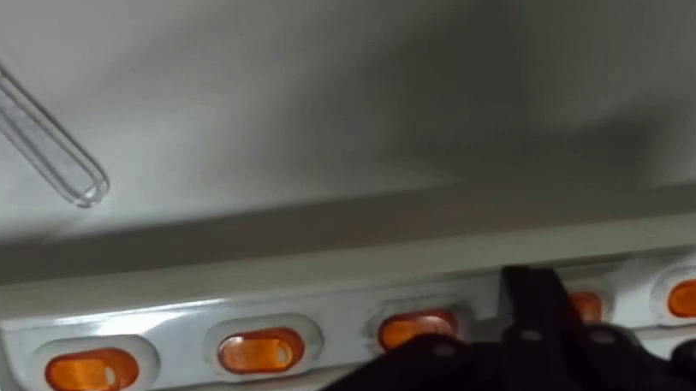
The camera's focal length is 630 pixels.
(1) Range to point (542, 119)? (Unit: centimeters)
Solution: Approximately 19.3 cm.
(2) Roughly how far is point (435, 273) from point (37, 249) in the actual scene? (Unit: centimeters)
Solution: 11.7 cm or so.
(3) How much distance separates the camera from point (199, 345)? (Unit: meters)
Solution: Its depth is about 0.163 m.
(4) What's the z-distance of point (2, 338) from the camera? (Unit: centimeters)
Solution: Point (2, 338) sits about 16.3 cm away.
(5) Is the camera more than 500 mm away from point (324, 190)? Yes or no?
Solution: No
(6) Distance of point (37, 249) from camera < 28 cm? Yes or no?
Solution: Yes
